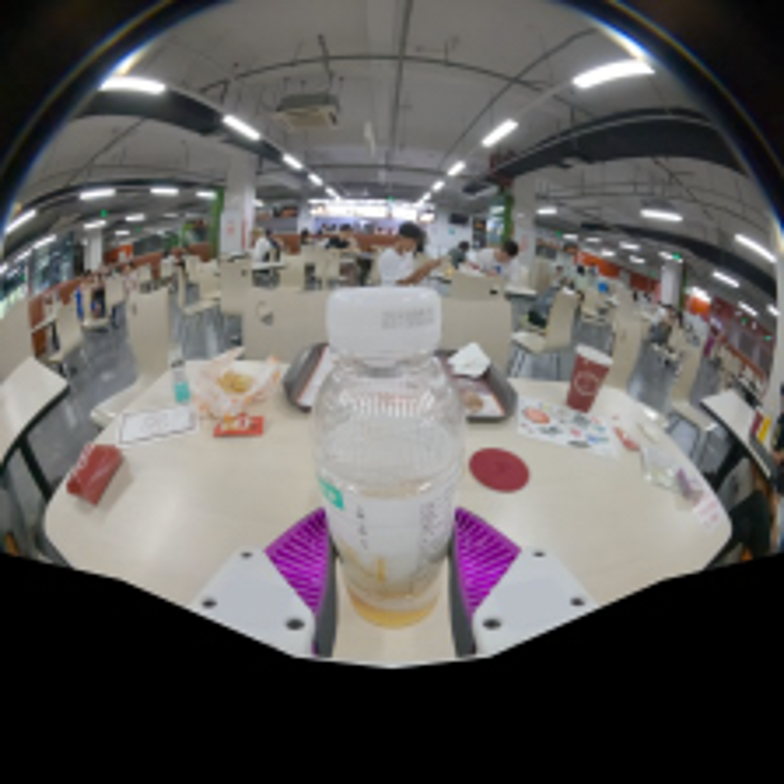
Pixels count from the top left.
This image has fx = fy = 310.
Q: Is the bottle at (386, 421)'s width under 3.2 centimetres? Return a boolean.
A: False
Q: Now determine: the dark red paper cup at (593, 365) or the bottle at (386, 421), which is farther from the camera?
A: The dark red paper cup.
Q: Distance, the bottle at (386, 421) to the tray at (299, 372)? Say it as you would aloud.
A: Fifty-one centimetres.
